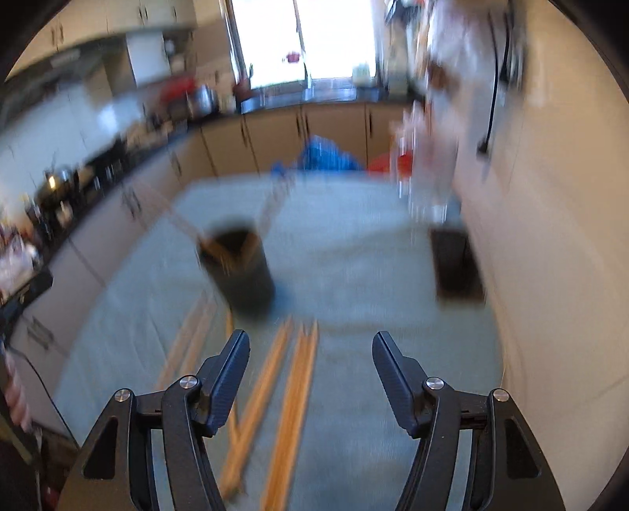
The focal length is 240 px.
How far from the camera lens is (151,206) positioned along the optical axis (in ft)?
3.535

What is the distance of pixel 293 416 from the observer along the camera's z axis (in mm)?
223

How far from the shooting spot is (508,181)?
1.177 ft

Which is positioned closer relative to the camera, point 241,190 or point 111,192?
point 241,190

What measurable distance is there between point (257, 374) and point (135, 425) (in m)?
0.222

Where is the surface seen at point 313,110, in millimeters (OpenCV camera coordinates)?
(18, -916, 1155)

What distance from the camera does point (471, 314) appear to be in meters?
0.270

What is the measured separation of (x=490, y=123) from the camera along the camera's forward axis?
0.366 metres

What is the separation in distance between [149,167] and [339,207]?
115.9 centimetres

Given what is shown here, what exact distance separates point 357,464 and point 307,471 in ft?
0.167

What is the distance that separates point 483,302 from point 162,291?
51.5cm

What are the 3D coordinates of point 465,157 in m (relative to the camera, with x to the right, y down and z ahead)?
(0.491, -0.362, 0.582)

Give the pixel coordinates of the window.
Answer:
(298, 40)

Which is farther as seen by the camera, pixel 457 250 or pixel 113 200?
pixel 113 200

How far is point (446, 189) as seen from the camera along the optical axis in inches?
14.18

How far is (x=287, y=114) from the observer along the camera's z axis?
1.198 meters

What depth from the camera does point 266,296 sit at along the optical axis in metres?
0.315

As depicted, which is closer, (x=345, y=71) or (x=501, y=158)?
(x=501, y=158)
